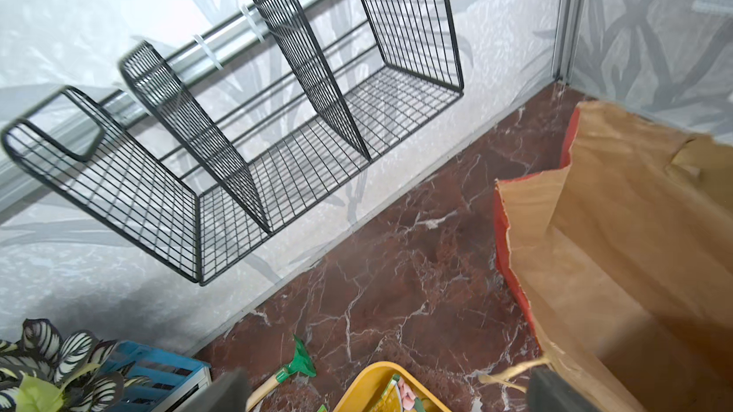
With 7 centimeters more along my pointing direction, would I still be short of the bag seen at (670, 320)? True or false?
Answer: True
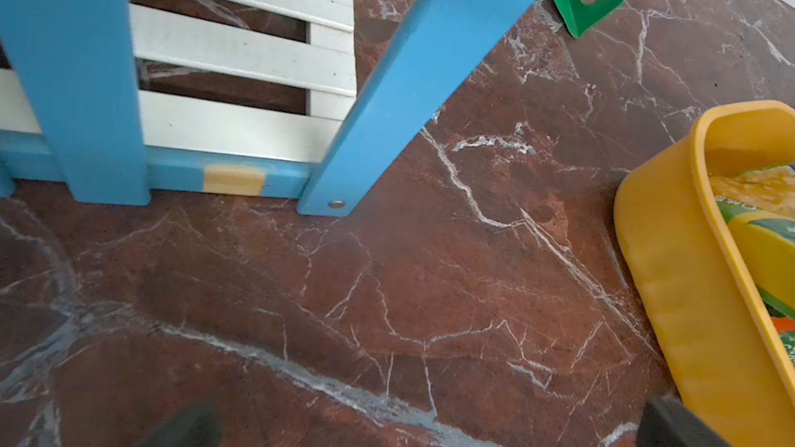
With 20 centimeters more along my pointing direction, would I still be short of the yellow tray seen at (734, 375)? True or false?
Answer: False
